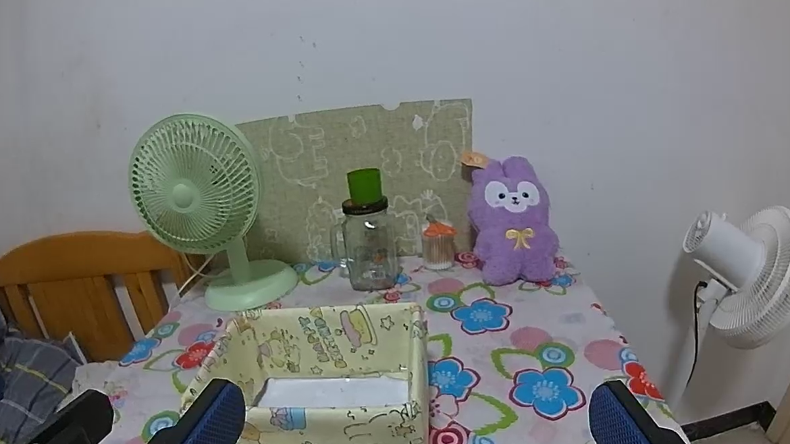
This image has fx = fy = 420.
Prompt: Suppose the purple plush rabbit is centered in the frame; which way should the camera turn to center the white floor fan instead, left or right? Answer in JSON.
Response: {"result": "right"}

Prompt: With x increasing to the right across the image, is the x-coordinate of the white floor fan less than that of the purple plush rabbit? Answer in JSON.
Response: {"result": "no"}

